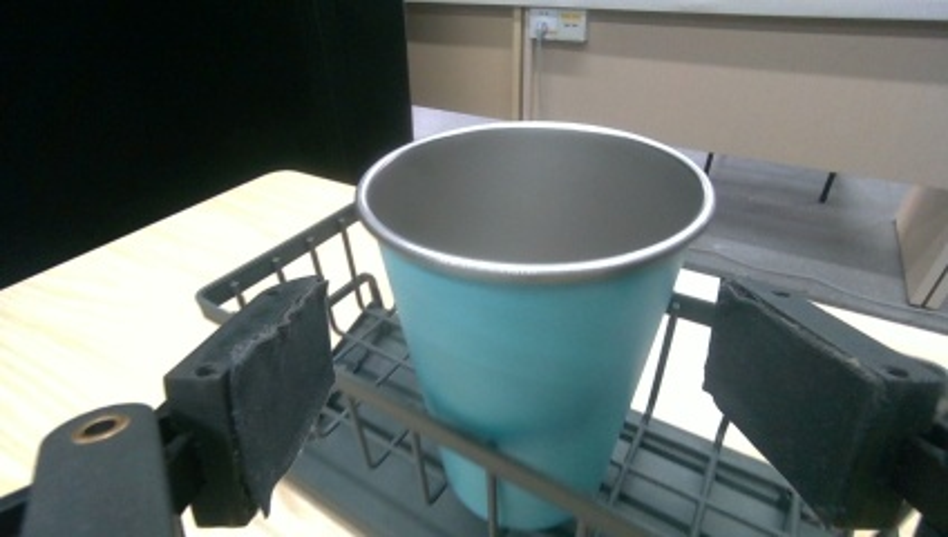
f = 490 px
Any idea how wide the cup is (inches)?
3
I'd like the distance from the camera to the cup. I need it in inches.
7
